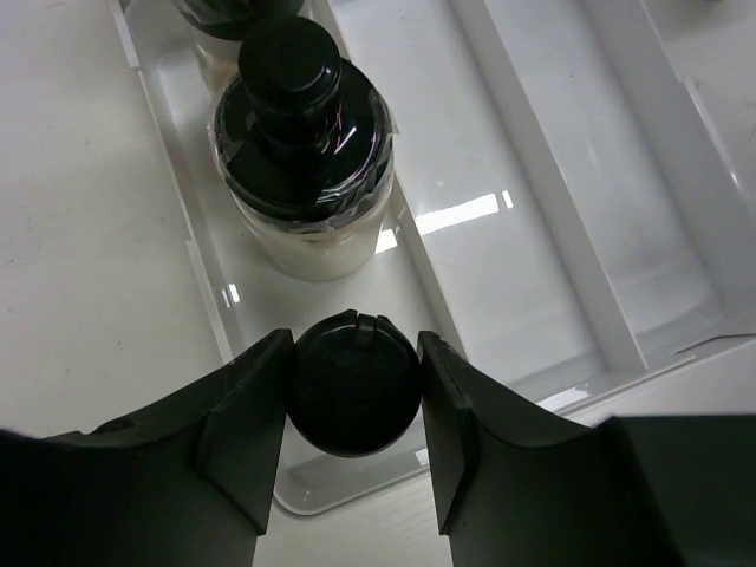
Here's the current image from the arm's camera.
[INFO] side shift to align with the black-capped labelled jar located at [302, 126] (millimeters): left by 12
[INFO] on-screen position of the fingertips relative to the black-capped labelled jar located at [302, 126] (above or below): below
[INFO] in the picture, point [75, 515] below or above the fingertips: below
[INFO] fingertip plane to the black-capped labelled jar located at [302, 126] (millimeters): 25
